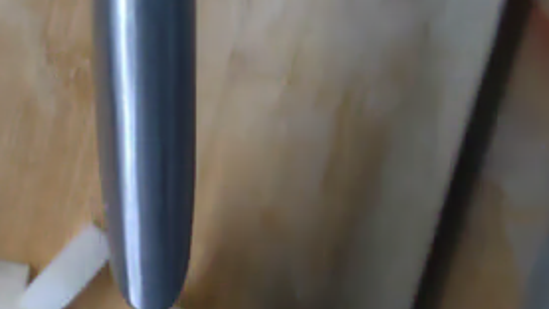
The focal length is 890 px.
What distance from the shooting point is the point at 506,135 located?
1.013 feet

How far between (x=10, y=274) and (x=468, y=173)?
0.507ft

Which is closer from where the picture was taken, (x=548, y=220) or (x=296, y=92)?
(x=296, y=92)

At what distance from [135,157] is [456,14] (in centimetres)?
16.7

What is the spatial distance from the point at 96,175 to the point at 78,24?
0.157 ft

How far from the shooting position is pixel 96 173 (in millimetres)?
284

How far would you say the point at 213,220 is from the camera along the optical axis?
28.7 centimetres

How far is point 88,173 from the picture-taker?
0.284m

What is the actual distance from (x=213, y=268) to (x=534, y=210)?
4.32 inches

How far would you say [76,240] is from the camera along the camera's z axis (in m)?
0.284

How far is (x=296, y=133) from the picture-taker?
28.7cm

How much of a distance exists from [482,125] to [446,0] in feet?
0.152

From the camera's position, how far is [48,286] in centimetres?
27.4

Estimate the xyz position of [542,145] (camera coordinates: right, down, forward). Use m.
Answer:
(0.088, -0.002, 0.310)

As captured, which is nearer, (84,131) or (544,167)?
(84,131)

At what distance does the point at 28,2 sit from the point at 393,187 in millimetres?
129

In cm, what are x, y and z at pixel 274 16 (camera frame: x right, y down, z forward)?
(0.0, -4.3, 28.3)

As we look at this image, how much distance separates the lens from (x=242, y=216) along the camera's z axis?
288 mm

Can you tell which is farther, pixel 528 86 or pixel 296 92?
pixel 528 86

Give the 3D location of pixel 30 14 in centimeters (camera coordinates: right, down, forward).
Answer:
(-7.7, -4.4, 27.8)

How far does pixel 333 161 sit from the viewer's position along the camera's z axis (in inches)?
11.35
